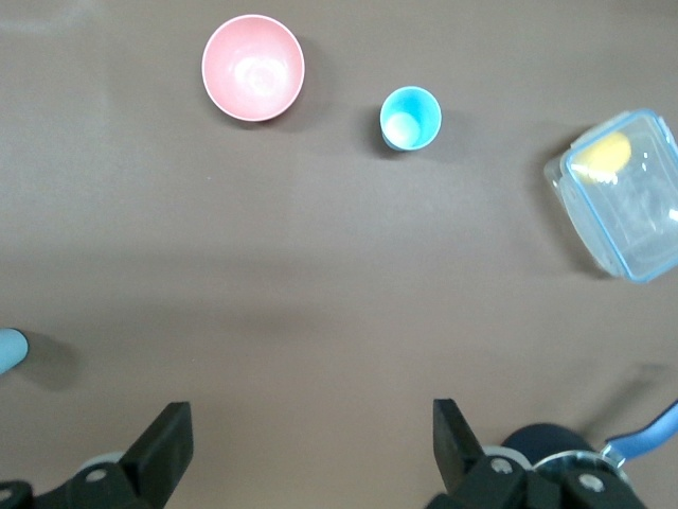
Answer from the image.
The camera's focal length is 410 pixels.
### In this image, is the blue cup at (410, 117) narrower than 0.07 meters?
no

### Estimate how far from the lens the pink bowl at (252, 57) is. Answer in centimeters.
About 56.2 centimeters from the camera.

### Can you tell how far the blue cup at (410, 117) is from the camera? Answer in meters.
About 0.580 meters from the camera.

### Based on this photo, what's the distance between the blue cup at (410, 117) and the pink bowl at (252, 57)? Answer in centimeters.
That's roughly 23.4 centimeters.

